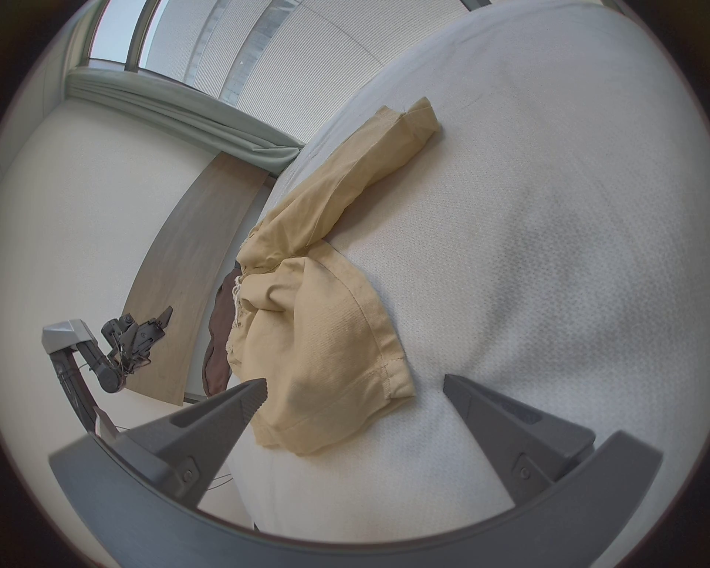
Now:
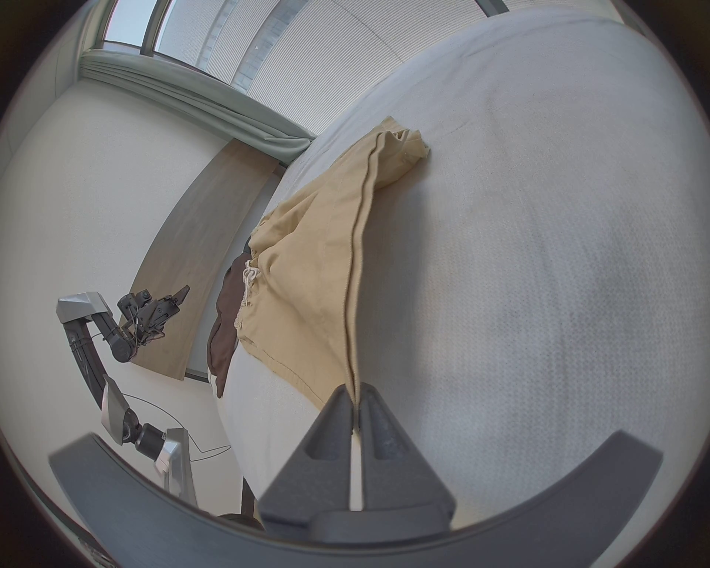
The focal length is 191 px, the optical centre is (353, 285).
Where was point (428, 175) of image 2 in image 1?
[445, 152]
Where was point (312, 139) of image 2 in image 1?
[301, 147]
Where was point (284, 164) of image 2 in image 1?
[274, 175]
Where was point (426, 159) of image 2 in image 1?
[440, 136]
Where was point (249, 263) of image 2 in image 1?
[238, 279]
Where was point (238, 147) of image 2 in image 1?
[226, 160]
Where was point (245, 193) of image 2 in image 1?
[235, 206]
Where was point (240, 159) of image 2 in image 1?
[229, 173]
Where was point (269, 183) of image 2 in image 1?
[259, 196]
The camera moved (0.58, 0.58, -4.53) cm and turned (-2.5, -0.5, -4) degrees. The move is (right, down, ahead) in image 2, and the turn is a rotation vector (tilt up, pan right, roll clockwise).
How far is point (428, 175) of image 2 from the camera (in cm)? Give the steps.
Match in image 1: (445, 152)
Lens distortion: too large to triangulate
Depth by eye ≈ 15.0 cm
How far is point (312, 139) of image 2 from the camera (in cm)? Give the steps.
Match in image 1: (301, 147)
Lens distortion: too large to triangulate
Depth by eye ≈ 104.0 cm
